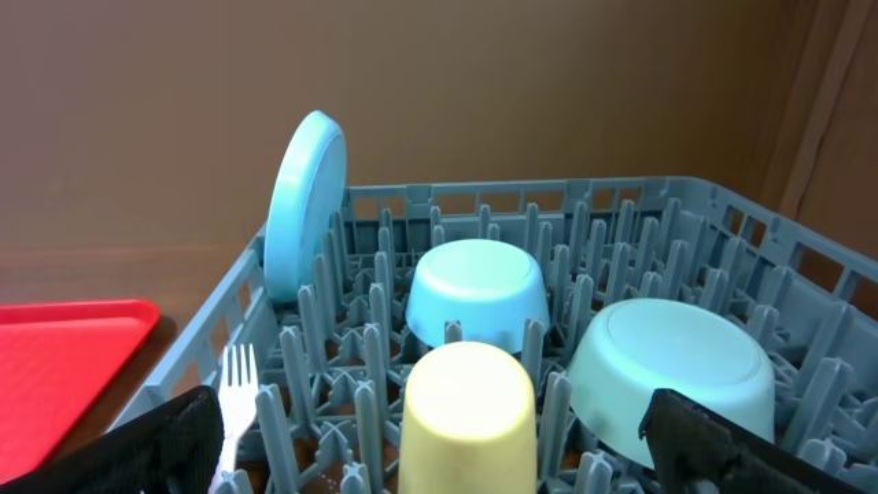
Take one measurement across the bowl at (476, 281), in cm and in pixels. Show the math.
Real span ≈ 10.3 cm
Edges: (410, 289), (546, 299)
Span in pixels = sqrt((546 - 410)^2 + (299 - 289)^2) = 136 px
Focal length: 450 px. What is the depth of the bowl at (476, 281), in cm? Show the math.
Depth = focal length * real span / span in pixels = 450 * 10.3 / 136 = 34.1 cm
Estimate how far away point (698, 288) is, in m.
0.450
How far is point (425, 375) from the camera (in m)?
0.198
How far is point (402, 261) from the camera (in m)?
0.514
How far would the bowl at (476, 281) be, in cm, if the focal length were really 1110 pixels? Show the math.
Depth = focal length * real span / span in pixels = 1110 * 10.3 / 136 = 84.1 cm
